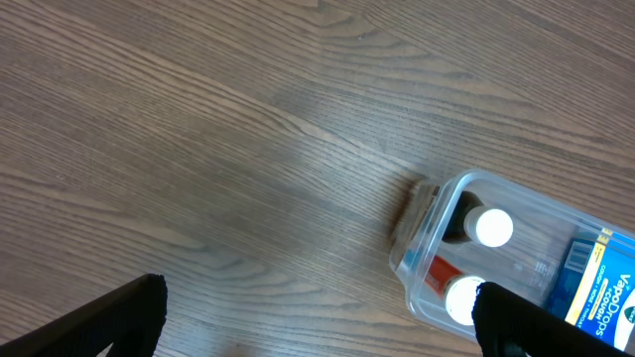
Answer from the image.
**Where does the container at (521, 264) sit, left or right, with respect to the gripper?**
right

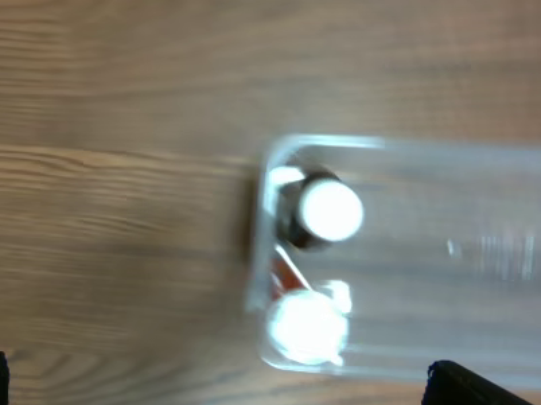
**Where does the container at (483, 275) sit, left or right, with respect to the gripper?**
right

